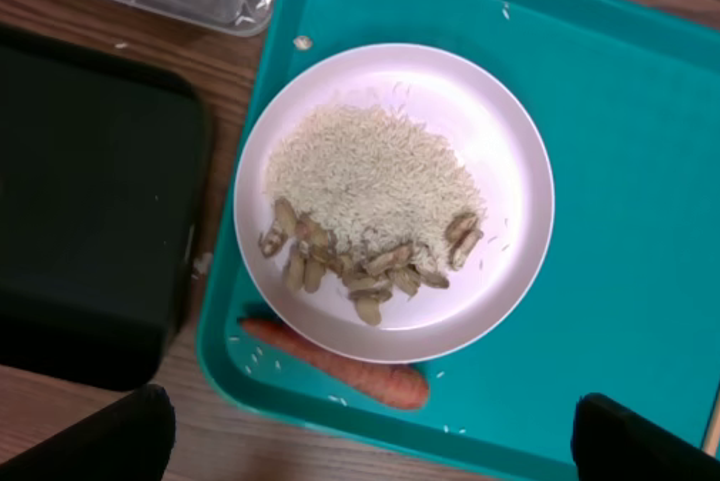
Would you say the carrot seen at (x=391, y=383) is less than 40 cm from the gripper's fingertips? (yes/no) yes
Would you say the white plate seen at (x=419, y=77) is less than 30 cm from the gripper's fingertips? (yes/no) yes
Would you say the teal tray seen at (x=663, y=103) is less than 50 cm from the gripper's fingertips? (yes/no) yes
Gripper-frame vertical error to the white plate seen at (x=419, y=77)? up by 4.3 cm
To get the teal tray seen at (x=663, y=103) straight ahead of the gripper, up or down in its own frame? up
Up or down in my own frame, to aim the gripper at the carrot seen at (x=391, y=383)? down
